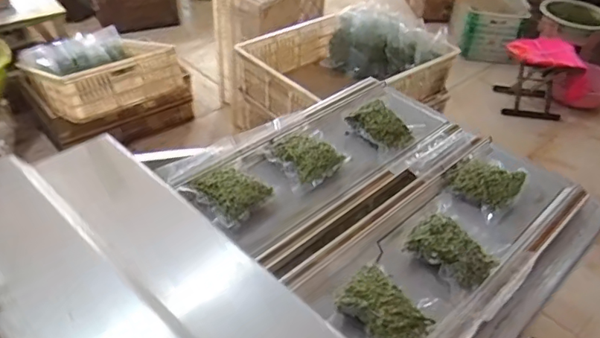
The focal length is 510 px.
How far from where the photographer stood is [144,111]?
222.7 centimetres

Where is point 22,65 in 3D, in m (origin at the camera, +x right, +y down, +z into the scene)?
(-1.073, -0.396, 2.056)

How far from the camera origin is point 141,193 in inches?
27.82

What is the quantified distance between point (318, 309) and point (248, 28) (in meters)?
1.49

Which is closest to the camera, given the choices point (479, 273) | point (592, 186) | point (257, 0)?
point (479, 273)

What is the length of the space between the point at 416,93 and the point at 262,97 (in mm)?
518

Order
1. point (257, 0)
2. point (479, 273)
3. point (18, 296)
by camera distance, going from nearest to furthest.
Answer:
1. point (18, 296)
2. point (479, 273)
3. point (257, 0)

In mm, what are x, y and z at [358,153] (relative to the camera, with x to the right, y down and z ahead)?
(123, -31, 1058)

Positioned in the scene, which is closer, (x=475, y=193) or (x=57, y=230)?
(x=57, y=230)

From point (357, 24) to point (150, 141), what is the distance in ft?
3.40

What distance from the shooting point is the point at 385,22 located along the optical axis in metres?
1.76

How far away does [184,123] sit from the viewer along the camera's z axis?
2389 mm

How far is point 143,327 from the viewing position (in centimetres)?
51.3

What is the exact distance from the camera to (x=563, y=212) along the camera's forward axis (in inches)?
34.64

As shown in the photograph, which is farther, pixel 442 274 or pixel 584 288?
pixel 584 288

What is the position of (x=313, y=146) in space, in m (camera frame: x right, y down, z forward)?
(0.025, -0.041, 0.941)

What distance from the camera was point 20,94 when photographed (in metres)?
2.10

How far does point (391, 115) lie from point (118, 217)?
0.58 meters

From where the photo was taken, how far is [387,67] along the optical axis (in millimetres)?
1863

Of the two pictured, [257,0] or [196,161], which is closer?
[196,161]

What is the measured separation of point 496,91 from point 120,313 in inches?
99.27

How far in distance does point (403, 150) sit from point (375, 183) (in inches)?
4.81

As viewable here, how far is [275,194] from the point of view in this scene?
34.68 inches
